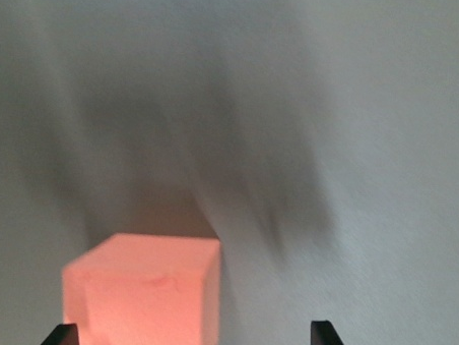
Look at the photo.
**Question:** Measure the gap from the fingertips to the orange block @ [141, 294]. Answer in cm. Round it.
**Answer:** 3 centimeters.

